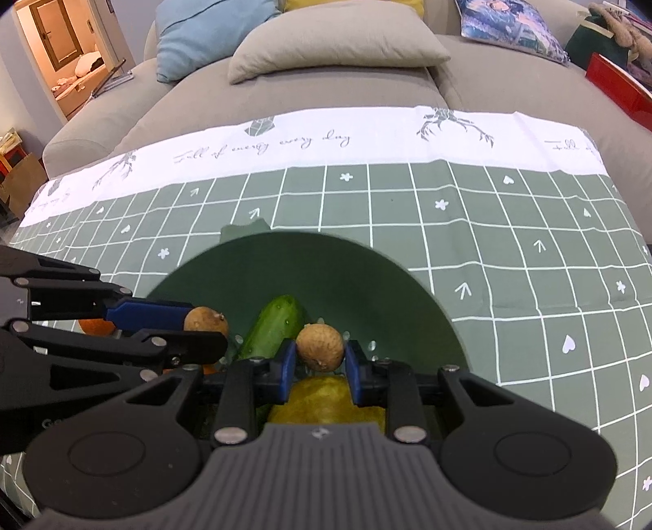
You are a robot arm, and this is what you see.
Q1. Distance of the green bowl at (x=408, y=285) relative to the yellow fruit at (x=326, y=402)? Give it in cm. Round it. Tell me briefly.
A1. Close to 7 cm.

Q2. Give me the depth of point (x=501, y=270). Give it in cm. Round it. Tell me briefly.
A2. It's about 23 cm away.

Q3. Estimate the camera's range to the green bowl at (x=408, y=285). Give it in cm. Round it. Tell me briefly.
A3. It's roughly 15 cm from the lens.

